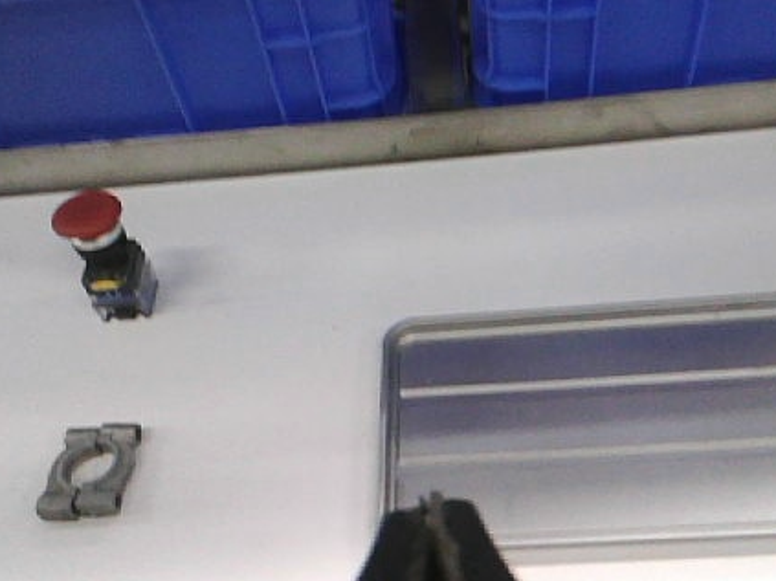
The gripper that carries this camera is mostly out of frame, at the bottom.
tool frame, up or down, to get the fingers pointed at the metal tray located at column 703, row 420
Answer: It's down.
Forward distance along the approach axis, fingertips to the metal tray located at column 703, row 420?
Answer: I'd say 307 mm.
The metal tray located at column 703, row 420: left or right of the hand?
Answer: Going by the photo, right.
